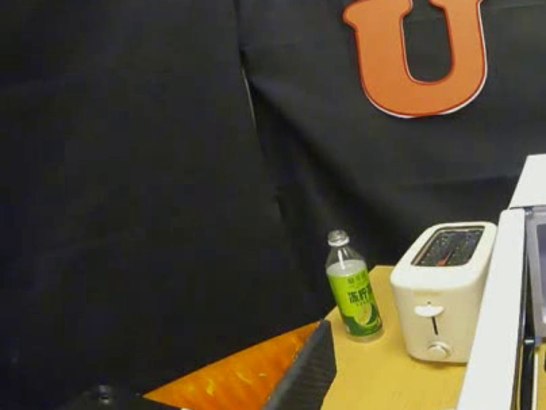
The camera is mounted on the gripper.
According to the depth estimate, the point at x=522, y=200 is 43.1 cm from the camera.
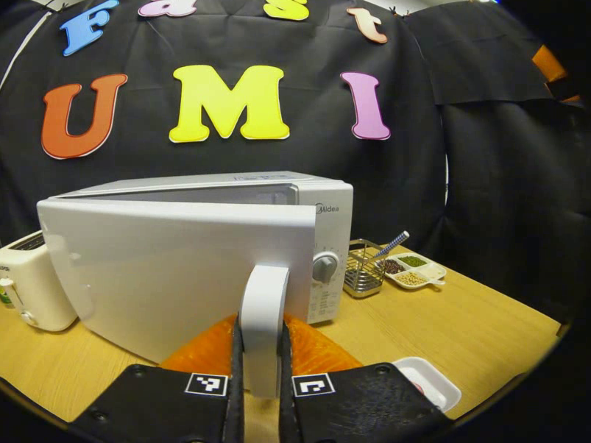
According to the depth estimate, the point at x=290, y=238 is 12.1 cm from the camera.
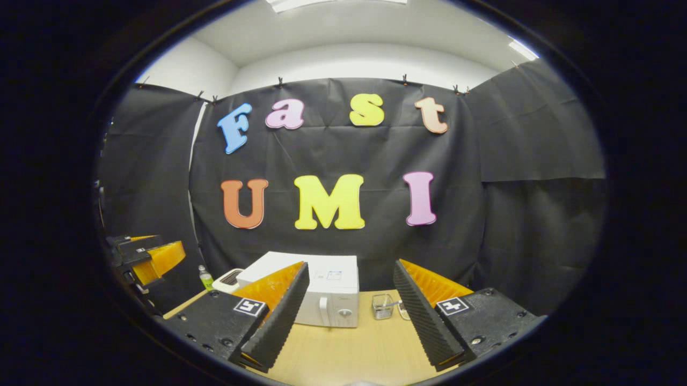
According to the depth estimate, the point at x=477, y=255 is 75.9 cm from the camera.
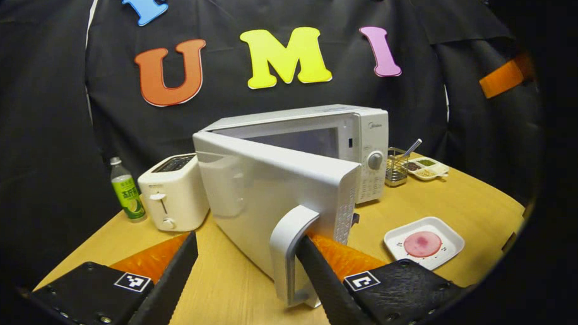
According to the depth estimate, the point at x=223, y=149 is 24.0 cm from the camera.
